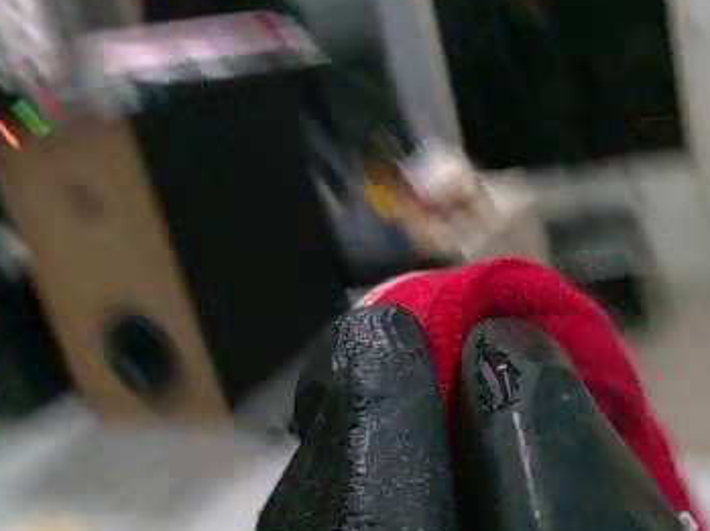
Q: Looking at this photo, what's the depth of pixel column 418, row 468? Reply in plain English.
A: The camera is separated from pixel column 418, row 468 by 6.4 cm.
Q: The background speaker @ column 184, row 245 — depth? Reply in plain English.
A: Relative to the camera, the background speaker @ column 184, row 245 sits at a depth of 78.8 cm.
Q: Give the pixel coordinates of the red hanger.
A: I can't spot any red hanger.
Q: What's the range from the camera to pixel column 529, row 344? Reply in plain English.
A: Pixel column 529, row 344 sits 8.1 cm from the camera.
